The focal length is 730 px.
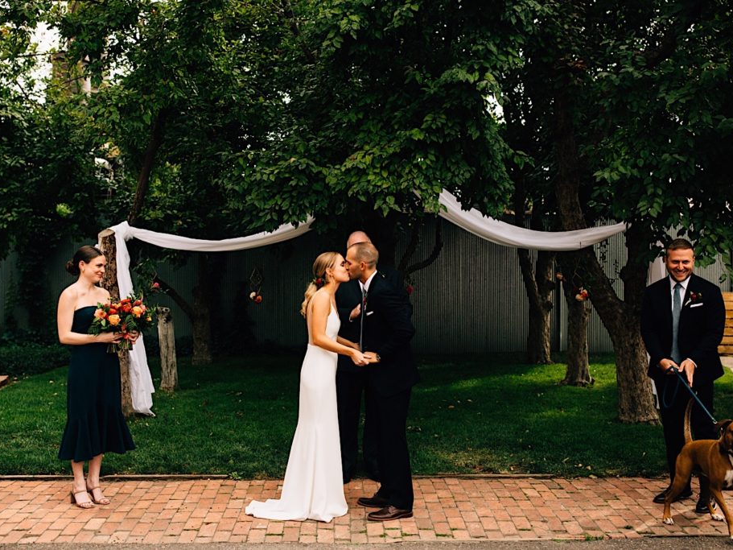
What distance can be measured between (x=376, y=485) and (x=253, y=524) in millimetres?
1329

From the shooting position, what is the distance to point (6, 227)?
11192 mm

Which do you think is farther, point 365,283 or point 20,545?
point 365,283

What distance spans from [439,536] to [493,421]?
12.5 ft

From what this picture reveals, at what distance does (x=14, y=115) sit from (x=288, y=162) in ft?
19.1

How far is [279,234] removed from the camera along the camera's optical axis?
9.58m

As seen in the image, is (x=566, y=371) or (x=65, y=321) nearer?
(x=65, y=321)

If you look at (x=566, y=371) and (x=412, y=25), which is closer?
(x=412, y=25)

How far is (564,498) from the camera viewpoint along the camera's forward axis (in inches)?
224

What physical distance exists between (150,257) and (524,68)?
688 cm

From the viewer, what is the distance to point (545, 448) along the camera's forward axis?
716 cm

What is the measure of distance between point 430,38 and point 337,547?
212 inches

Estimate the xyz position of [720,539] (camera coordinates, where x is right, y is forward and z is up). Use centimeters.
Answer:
(234, 483, -174)

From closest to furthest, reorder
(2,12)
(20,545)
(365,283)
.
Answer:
(20,545), (365,283), (2,12)

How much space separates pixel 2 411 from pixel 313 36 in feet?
19.7

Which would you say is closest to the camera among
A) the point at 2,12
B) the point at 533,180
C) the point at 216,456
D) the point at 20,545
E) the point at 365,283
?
the point at 20,545

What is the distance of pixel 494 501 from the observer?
5626 mm

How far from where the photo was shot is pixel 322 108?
29.5 ft

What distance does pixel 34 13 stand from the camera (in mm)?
8423

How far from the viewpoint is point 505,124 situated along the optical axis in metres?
12.3

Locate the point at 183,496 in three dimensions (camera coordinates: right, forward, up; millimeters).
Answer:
(-1449, 5735, -1755)

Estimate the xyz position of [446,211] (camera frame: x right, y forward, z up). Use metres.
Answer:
(0.89, 8.05, 0.70)

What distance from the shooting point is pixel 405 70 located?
25.7 ft
